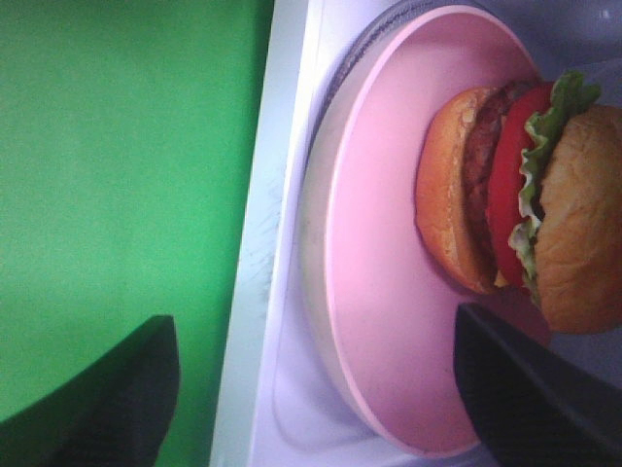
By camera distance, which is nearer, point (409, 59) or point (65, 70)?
point (65, 70)

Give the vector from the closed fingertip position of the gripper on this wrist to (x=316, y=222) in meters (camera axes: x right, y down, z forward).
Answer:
(0.002, -0.029, 0.057)

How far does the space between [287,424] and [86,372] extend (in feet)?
0.49

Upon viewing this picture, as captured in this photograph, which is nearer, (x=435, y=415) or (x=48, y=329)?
(x=48, y=329)

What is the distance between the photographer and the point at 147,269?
0.22m

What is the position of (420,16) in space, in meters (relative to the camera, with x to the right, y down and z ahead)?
(0.042, -0.076, 0.188)

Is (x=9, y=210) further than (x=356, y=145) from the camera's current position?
No

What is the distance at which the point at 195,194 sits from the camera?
0.746 feet

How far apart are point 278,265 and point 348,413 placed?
3.60 inches

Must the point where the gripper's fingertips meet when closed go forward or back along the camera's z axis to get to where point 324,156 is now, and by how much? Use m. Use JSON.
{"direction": "forward", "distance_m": 0.056}

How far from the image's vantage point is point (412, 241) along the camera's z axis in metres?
0.25

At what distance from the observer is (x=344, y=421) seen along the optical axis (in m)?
0.24

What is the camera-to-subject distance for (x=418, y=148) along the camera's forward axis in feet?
0.80

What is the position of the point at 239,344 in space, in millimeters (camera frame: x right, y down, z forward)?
(-31, 55, 208)

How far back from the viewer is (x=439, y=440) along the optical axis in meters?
0.22

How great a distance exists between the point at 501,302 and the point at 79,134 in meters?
0.23

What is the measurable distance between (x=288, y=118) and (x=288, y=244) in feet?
0.17

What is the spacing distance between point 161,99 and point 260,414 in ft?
0.46

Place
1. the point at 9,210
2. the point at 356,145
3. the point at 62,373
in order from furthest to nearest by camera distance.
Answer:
the point at 356,145
the point at 9,210
the point at 62,373

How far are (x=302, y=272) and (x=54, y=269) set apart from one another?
9.7 cm

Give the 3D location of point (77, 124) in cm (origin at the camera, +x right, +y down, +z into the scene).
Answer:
(-9.2, -3.6, 19.2)

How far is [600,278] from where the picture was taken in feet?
0.63

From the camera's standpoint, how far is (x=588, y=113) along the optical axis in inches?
8.20

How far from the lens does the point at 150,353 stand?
0.10 m

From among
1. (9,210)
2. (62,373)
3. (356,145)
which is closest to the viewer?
(62,373)

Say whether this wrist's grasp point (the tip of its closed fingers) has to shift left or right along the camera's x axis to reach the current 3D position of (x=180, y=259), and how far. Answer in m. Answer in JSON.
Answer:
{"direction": "left", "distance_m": 0.061}

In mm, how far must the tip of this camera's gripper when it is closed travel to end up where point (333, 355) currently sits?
60
